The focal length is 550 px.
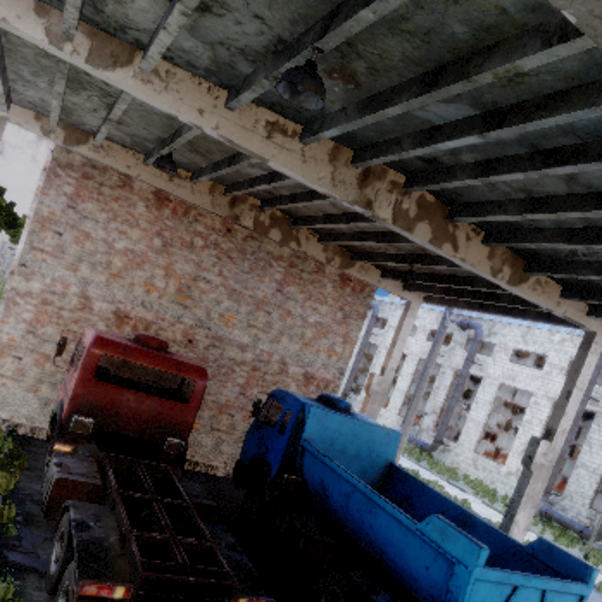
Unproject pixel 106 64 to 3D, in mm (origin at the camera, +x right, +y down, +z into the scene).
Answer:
(-2629, -3091, 7906)

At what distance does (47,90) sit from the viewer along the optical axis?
11705 mm

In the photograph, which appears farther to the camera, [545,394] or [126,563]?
[545,394]

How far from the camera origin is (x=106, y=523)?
8101 mm

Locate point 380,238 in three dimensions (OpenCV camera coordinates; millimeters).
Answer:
(1968, -1441, 14226)

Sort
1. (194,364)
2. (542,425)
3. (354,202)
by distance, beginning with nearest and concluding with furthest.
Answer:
(354,202), (194,364), (542,425)

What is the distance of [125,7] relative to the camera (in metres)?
7.08

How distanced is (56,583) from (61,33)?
302 inches

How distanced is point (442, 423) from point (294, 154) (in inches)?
1318

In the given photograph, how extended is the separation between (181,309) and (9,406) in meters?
5.41

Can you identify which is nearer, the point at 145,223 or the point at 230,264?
the point at 145,223

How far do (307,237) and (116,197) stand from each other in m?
5.55

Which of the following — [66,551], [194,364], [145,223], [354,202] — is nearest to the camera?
[66,551]

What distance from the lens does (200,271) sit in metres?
16.6

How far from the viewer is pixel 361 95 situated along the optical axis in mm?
7544

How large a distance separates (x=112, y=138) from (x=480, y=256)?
933cm

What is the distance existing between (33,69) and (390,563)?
11.0 m

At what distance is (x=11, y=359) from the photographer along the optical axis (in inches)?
574

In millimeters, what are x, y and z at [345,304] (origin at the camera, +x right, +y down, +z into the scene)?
(1492, 244, 18825)

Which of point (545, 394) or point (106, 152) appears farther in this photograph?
point (545, 394)

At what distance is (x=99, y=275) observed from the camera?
1539 centimetres

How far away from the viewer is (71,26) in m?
7.33

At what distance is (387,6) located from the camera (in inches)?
195
